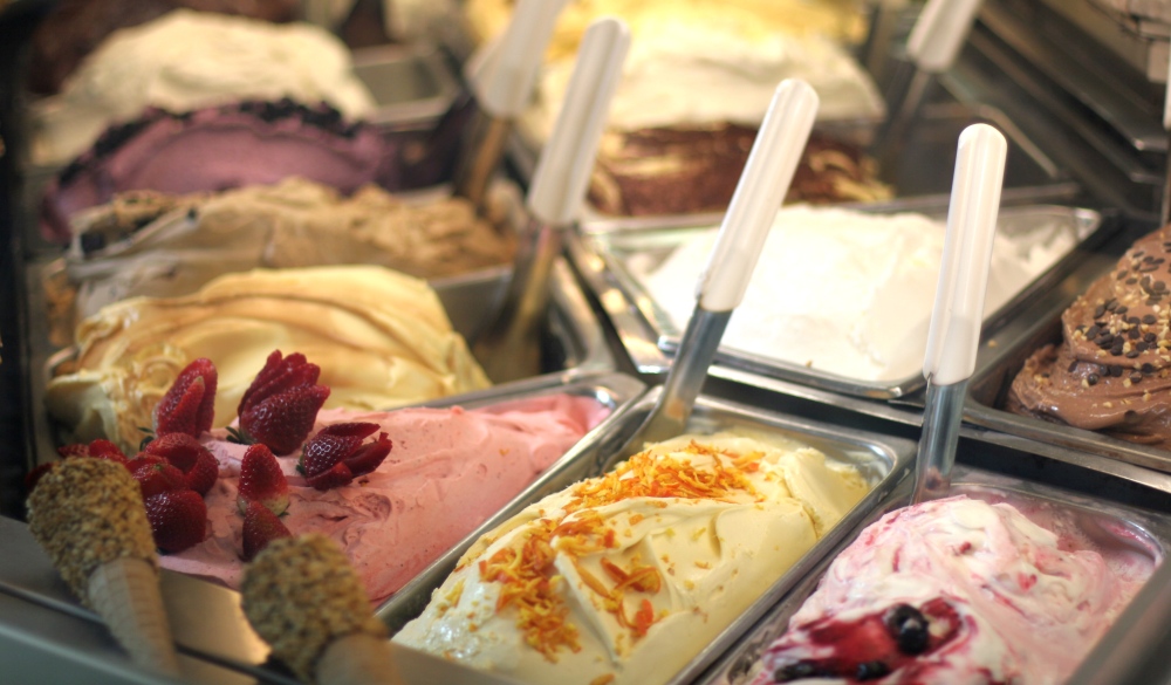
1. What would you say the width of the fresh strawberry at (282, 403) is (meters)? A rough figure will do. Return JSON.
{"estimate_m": 0.03}
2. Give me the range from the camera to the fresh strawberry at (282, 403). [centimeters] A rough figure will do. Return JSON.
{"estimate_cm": 66}
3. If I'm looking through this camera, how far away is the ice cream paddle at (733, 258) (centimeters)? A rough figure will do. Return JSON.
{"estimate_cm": 69}
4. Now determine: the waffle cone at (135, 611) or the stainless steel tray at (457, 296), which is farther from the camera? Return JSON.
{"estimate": "stainless steel tray"}
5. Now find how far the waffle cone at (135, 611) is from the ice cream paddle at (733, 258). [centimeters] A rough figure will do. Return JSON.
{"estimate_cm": 31}
